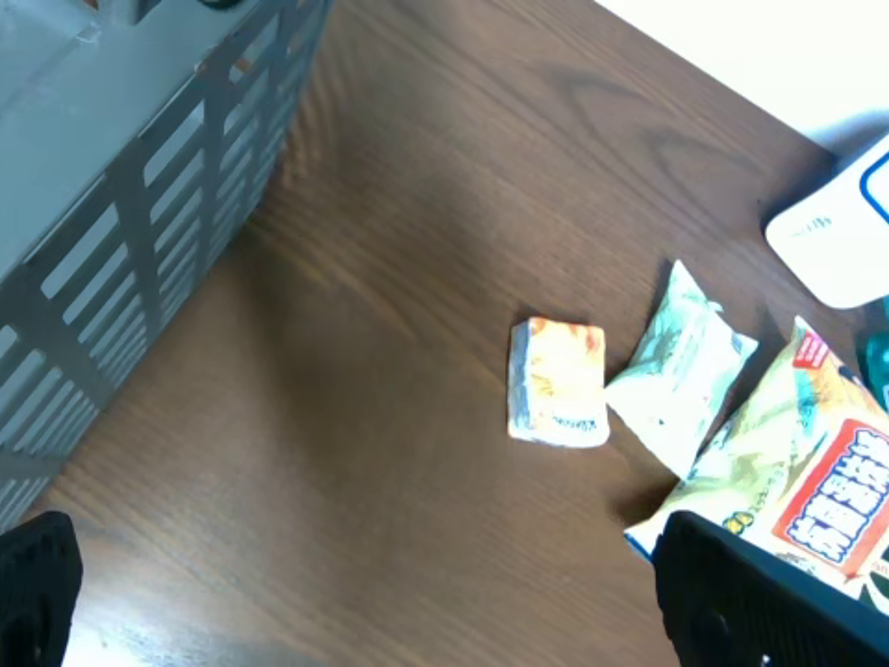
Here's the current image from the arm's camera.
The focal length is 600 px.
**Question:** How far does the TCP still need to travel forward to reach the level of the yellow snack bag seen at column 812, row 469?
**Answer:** approx. 20.7 centimeters

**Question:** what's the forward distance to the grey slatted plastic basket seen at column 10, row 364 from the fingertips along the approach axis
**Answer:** approx. 4.4 centimeters

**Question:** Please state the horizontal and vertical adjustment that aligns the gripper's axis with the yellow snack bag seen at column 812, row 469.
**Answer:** right by 26.2 centimeters, down by 15.1 centimeters

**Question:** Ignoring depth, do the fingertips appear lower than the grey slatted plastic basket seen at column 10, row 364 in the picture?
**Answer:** yes

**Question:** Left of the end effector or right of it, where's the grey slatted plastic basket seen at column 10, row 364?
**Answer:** left

